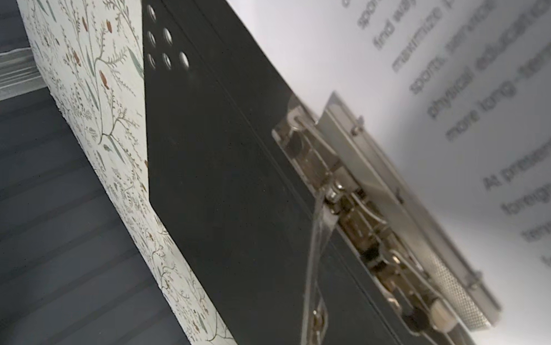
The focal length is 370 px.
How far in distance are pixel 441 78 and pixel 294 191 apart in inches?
2.87

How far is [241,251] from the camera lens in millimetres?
219

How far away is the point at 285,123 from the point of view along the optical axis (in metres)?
0.13

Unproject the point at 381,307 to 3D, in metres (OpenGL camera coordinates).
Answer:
(0.037, -0.045, -0.126)

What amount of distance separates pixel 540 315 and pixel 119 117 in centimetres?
33.6

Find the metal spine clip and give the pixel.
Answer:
[390, 241]

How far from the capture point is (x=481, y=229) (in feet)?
0.28

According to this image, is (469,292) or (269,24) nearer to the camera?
(469,292)

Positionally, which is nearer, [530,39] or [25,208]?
[530,39]

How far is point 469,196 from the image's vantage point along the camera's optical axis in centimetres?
8.5

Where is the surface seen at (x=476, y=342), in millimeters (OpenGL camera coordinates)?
(56, -44, -97)

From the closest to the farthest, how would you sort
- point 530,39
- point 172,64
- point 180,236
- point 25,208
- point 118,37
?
point 530,39 < point 172,64 < point 118,37 < point 180,236 < point 25,208

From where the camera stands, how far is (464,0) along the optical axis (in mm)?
72

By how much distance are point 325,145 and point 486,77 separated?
51 mm

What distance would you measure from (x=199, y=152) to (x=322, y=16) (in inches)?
4.89

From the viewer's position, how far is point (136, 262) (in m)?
0.65

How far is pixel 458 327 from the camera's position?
99 mm

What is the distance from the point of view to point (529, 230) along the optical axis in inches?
3.02
